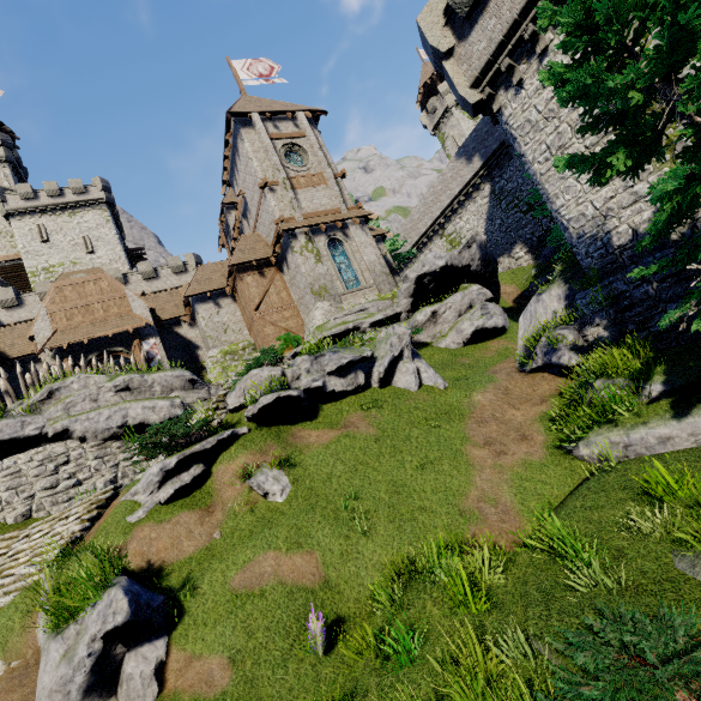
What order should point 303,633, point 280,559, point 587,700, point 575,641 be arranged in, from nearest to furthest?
1. point 587,700
2. point 575,641
3. point 303,633
4. point 280,559

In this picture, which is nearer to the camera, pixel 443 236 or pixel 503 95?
pixel 503 95

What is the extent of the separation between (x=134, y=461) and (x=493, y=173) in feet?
98.4

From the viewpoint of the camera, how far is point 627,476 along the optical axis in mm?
7612

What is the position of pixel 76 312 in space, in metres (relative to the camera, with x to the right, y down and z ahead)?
(-17.39, -2.40, 24.47)

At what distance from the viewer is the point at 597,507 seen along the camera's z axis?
7299mm

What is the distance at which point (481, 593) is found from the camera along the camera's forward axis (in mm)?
6743

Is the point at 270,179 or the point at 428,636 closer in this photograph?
the point at 428,636

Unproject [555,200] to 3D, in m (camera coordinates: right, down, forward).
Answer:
(6.75, -4.92, 12.72)

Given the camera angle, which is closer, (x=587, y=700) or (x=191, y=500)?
(x=587, y=700)

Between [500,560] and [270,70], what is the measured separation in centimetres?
3832

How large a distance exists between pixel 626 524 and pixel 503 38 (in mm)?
13954

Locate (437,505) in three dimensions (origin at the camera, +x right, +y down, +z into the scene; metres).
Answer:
(2.14, 3.79, 9.27)

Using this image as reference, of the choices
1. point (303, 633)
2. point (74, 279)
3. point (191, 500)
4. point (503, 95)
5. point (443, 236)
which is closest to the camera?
point (303, 633)

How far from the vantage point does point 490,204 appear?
30.3 metres

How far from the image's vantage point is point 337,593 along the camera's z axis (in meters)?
7.83

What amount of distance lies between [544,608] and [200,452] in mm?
8899

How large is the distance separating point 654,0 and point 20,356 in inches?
1284

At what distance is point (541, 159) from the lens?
12.7 m

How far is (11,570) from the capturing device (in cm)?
1015

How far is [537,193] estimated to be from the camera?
2025 cm

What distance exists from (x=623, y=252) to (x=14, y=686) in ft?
56.6

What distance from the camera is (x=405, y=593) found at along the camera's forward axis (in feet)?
24.1
